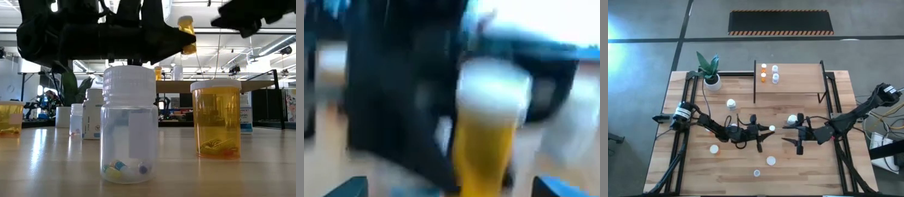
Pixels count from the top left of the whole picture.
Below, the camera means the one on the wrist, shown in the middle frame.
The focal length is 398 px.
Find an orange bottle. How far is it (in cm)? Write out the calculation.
Position in the image: (483, 145)
Edge pixels: (454, 140), (511, 148)
Apparent size = sqrt((511 - 454)^2 + (148 - 140)^2) = 58 px
Physical size: about 2.1 cm
Distance from the camera = focal length * physical size / apparent size = 398 * 2.1 / 58 = 14.4 cm
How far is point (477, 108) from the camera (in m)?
0.13
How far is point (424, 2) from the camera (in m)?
0.21
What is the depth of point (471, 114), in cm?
13.5
